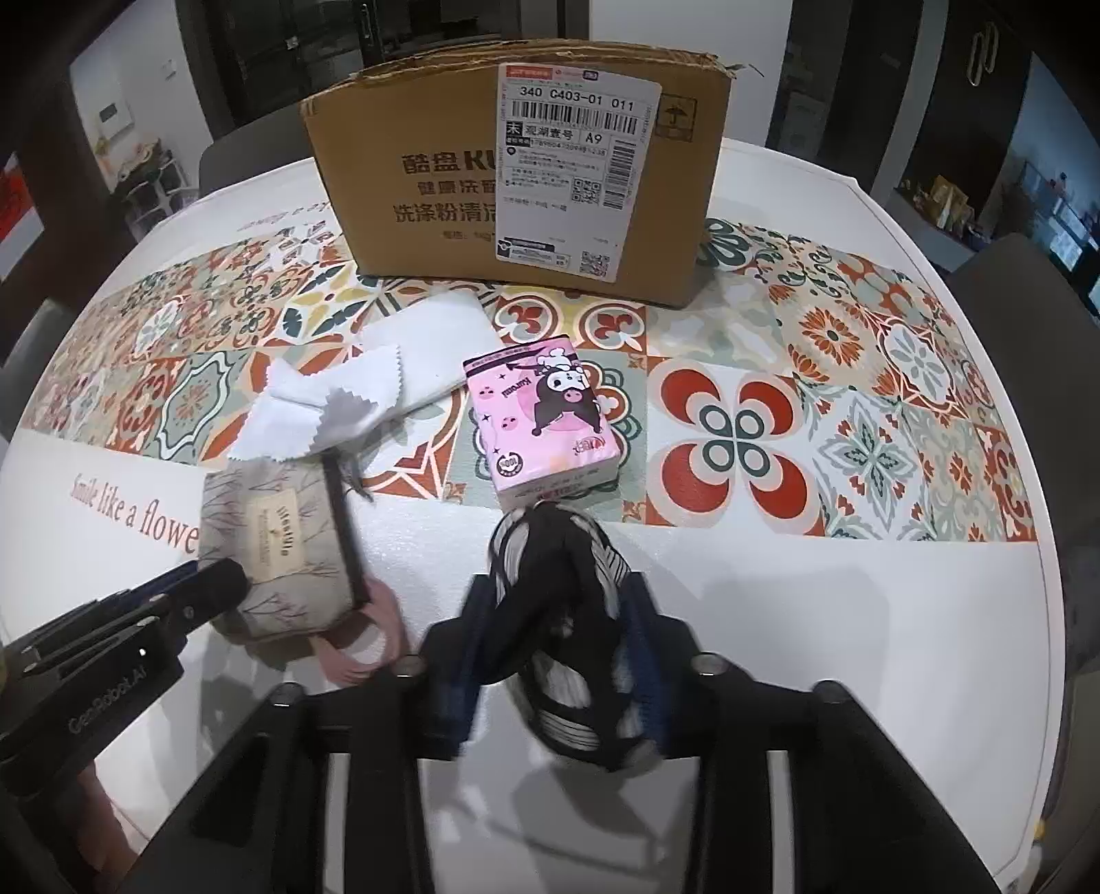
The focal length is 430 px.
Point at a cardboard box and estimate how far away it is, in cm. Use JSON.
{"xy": [403, 137], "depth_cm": 15.9}
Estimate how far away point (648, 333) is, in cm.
22.9
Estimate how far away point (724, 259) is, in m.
0.268
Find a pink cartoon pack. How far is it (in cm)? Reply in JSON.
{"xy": [548, 439], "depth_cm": 16.5}
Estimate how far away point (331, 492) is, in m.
0.179
